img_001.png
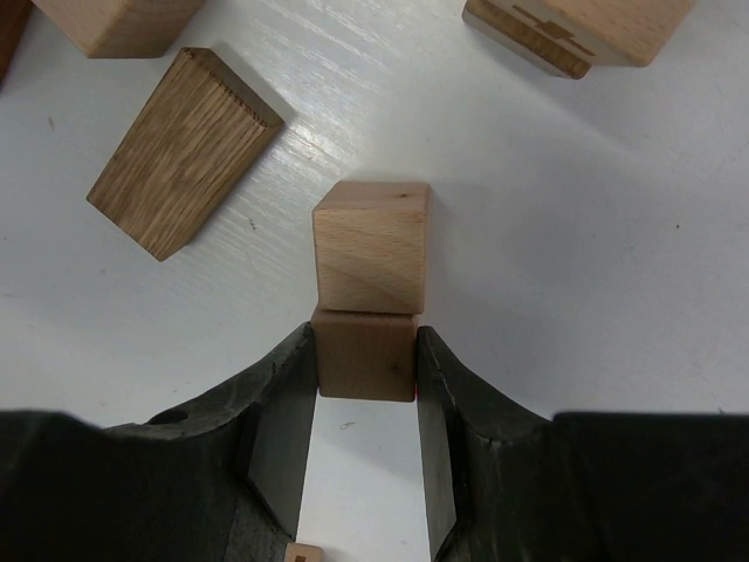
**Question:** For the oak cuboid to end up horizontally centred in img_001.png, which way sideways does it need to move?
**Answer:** Right.

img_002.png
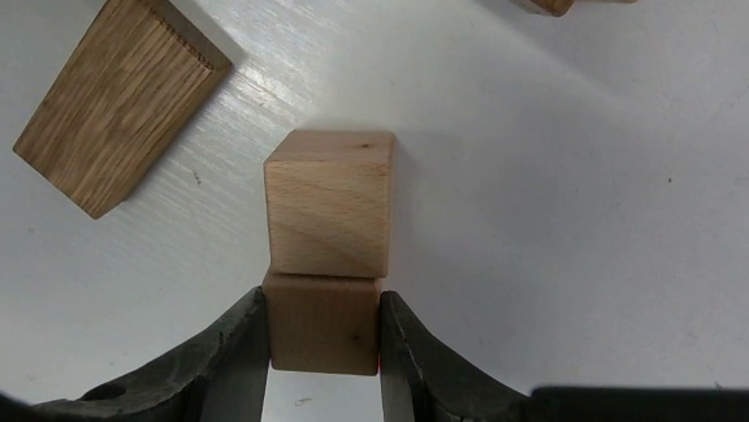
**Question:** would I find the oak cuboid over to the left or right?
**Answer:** Left.

